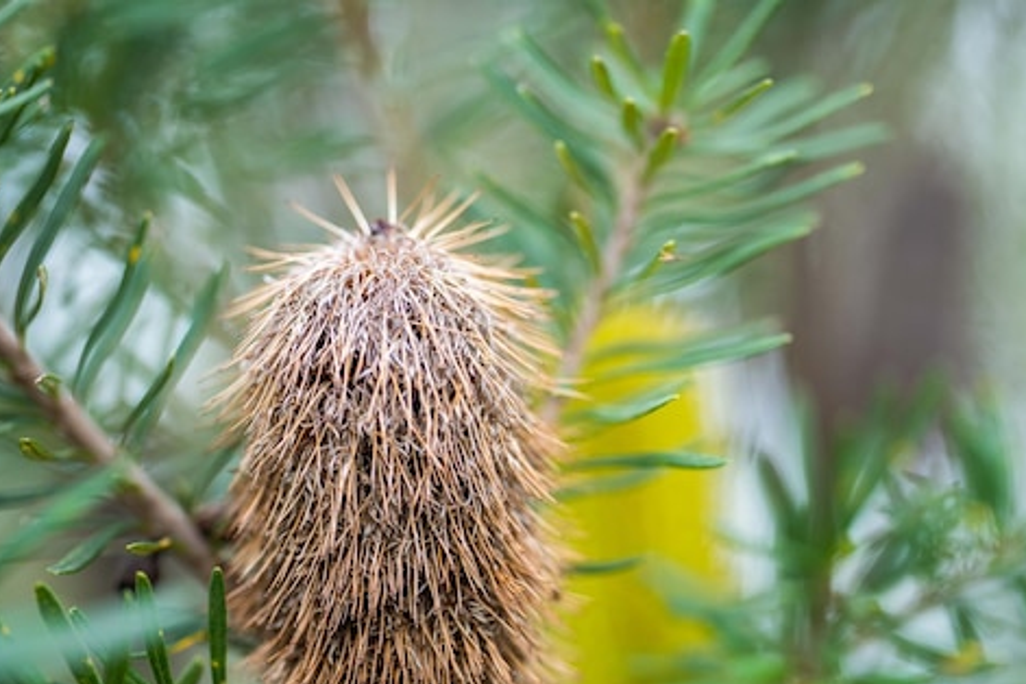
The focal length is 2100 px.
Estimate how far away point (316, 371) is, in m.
0.246
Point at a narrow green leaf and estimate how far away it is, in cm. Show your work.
Pixel: (687, 351)
Edges: (593, 367), (789, 336)
Apparent size = sqrt((789 - 593)^2 + (367 - 336)^2) = 198 px
Actual size ≈ 2.8 cm
Distance from the camera = focal length * actual size / apparent size = 2100 * 2.8 / 198 = 29.7 cm
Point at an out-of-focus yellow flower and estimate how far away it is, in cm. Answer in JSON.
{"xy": [630, 593], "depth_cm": 34.6}
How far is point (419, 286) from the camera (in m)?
0.251
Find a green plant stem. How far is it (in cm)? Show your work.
Pixel: (600, 284)
Edges: (550, 421), (645, 157)
Apparent size = sqrt((645 - 550)^2 + (421 - 157)^2) = 281 px
Actual size ≈ 4.0 cm
Distance from the camera = focal length * actual size / apparent size = 2100 * 4.0 / 281 = 29.9 cm
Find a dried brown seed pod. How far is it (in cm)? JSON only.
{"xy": [395, 495], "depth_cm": 24.3}
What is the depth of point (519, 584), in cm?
25.3
